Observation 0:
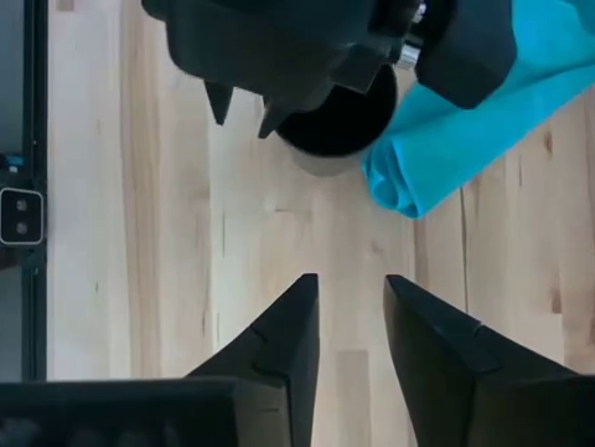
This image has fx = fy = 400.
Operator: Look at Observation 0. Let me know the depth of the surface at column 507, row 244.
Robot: 35.2 centimeters
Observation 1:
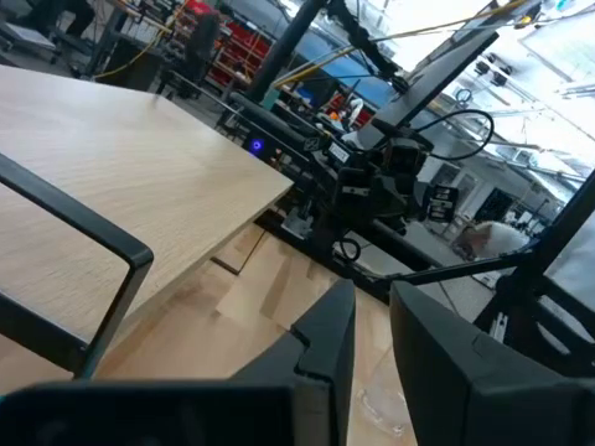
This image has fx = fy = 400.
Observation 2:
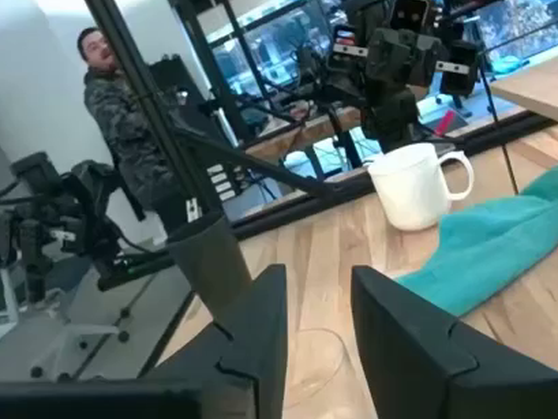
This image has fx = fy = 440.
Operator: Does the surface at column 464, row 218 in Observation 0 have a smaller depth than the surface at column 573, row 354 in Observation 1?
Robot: yes
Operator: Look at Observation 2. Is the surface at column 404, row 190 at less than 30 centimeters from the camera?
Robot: no
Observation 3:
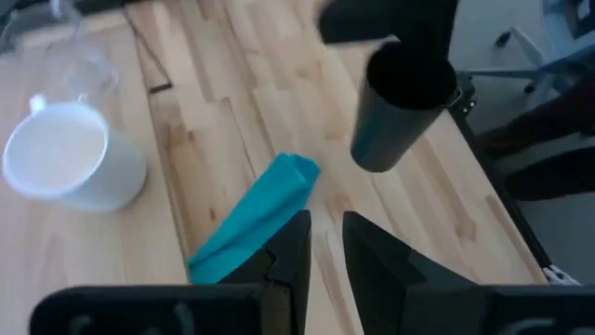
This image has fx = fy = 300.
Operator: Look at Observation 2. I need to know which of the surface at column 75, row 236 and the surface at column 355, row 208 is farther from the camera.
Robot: the surface at column 75, row 236
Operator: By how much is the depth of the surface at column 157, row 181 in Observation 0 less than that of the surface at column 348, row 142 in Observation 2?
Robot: 146.7 centimeters
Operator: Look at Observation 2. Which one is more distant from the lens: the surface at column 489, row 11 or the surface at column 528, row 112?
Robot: the surface at column 489, row 11
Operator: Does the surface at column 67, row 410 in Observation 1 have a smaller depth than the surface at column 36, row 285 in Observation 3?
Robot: yes
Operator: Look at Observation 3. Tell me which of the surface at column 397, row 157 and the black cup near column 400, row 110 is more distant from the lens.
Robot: the surface at column 397, row 157
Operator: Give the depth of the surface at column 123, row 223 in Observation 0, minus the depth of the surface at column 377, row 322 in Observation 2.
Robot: 27.1 centimeters
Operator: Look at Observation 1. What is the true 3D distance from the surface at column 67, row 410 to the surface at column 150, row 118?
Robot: 47.0 centimeters
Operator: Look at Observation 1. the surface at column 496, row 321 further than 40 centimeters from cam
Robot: yes
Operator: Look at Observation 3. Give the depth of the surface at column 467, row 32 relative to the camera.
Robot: 155.5 centimeters
